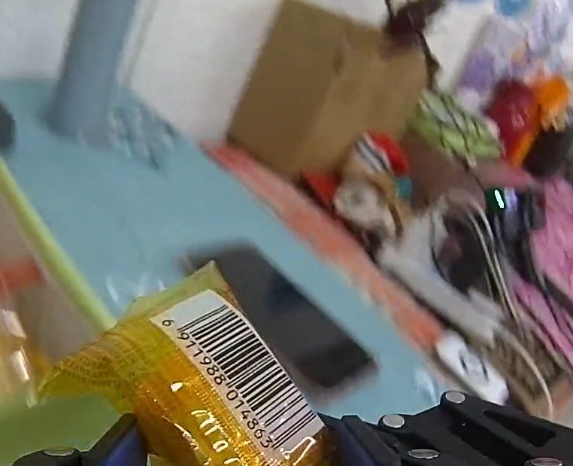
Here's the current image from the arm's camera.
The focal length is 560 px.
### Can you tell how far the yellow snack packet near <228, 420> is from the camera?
Approximately 12.7 cm

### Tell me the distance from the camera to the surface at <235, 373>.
Approximately 13.5 cm

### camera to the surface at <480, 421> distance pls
Approximately 19.3 cm

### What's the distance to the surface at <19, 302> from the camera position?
Approximately 23.6 cm

